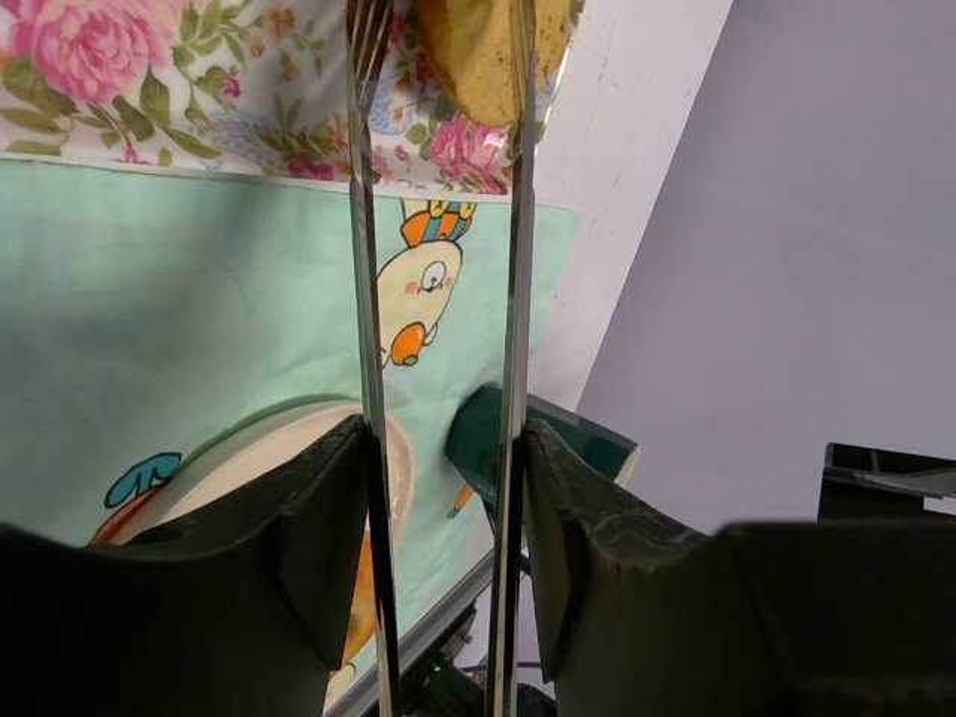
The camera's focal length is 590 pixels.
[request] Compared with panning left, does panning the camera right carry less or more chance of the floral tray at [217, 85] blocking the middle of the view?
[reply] less
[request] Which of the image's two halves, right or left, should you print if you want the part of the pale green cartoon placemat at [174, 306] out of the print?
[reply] right
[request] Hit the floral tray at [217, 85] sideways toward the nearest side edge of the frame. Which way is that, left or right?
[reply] left
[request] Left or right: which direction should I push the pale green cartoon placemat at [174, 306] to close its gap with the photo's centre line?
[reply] right
